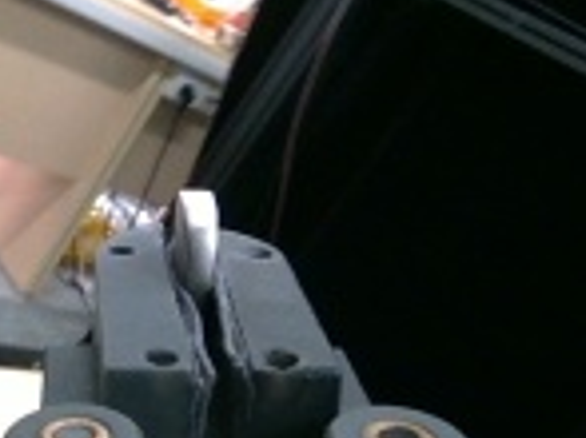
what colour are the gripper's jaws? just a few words dark grey
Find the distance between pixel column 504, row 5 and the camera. About 1.42 m.
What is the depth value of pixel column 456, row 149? It's about 1.49 m away.
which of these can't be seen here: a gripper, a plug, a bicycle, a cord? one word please bicycle
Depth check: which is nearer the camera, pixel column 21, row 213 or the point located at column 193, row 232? I'd say the point located at column 193, row 232.
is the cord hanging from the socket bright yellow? no, it's dark
